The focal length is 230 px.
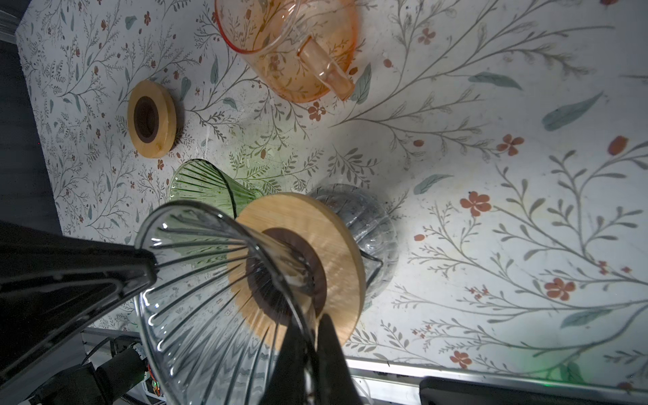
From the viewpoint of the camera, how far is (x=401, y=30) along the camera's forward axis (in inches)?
7.59

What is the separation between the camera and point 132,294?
113 millimetres

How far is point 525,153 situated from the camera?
0.166 m

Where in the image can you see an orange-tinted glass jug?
[291, 46]

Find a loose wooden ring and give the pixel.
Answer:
(151,118)

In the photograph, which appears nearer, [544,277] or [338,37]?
[544,277]

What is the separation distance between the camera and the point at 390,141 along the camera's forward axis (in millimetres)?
207

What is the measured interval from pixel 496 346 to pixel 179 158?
1.377 feet

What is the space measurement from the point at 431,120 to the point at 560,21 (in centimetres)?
9.0

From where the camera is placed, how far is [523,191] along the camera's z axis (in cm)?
16.9

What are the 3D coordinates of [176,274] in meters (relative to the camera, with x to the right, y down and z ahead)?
(-0.075, 0.040, 0.126)

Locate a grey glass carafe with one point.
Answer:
[365, 216]

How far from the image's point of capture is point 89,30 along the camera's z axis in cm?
41.1

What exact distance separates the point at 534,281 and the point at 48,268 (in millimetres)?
287

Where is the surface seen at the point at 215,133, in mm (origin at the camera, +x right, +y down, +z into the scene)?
(-129, -80, 303)

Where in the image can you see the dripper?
(210, 297)

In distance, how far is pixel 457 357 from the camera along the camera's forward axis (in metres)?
0.201

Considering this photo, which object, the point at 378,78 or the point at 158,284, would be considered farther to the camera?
the point at 378,78

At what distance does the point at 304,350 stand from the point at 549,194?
20.1 centimetres

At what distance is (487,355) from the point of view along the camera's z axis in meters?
0.191
